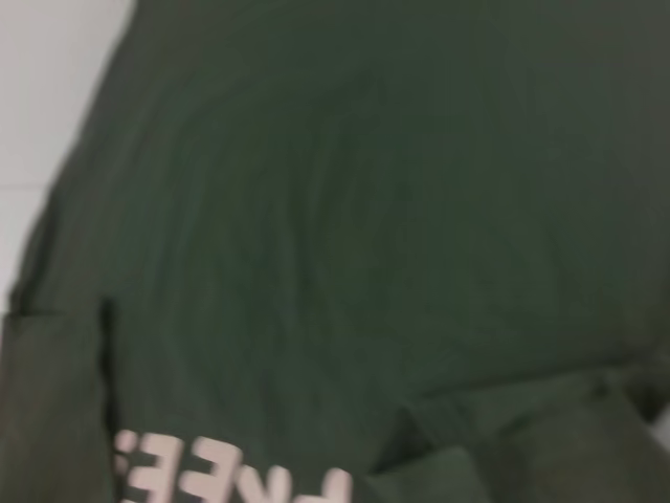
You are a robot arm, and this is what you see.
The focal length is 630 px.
Prompt: point (489, 213) further from lens than point (365, 30)
Response: Nope

Prompt: Are the camera and point (359, 73) less than 26 centimeters apart?
Response: Nope

Prompt: Can you tell if point (378, 415) is closer to the camera than point (156, 370)?
Response: Yep

Prompt: What's the as-the-crow-flies distance from point (529, 230) to point (489, 213)? (Unit: cm) Digits only.
Response: 2.6

Prompt: Tell me the distance between the camera and point (362, 193). (Unit: cm) Digits only.
Response: 41.2

Prompt: Where along the depth axis is point (529, 230), counting from the camera? (Unit: cm) Digits only.
Response: 35.0

